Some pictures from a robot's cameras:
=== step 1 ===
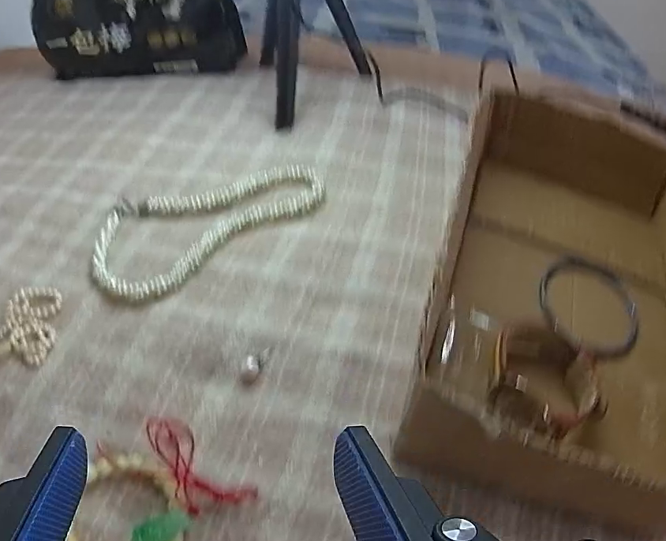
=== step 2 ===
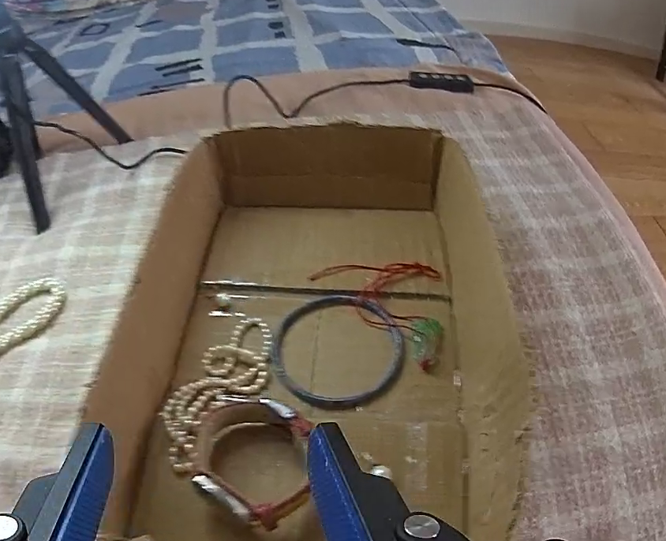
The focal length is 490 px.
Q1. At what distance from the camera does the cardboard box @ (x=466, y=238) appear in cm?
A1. 27.1

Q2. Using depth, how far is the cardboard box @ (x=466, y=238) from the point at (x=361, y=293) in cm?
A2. 7.0

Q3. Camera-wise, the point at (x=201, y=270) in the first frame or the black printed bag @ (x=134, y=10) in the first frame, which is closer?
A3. point at (x=201, y=270) in the first frame

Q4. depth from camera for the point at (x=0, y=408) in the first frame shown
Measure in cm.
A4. 20.2

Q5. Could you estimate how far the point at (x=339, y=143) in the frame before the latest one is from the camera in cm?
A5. 37.3

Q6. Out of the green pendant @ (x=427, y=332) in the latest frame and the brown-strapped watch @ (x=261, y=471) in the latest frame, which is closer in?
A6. brown-strapped watch

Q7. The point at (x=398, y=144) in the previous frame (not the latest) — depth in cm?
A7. 37.5

